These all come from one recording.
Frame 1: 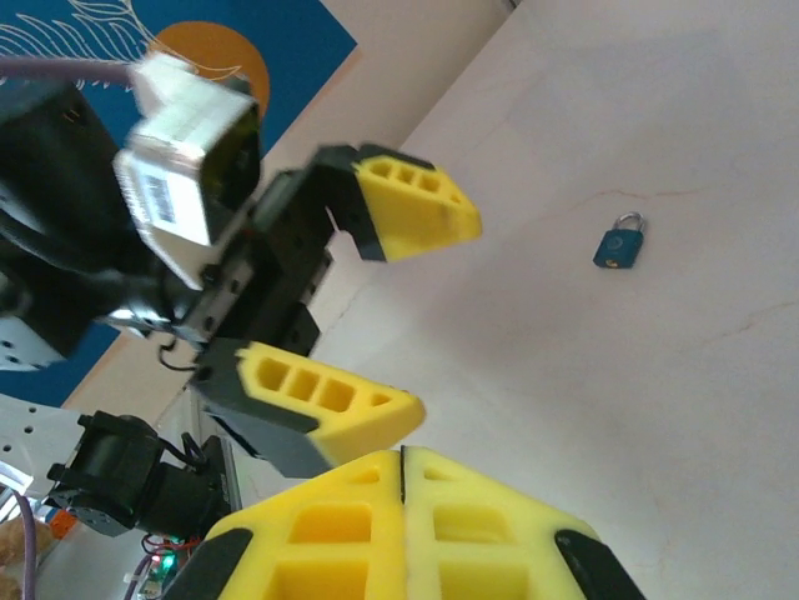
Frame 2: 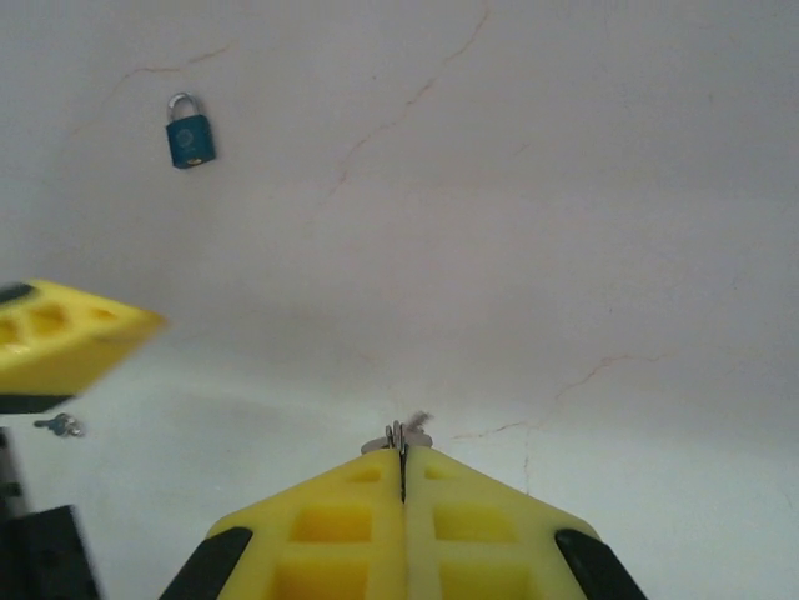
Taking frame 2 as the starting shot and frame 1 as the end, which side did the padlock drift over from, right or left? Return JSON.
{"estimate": "left"}
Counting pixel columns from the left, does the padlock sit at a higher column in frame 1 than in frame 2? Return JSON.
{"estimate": "yes"}
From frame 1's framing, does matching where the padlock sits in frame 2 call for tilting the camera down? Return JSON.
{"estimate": "yes"}
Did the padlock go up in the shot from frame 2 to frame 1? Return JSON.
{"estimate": "no"}
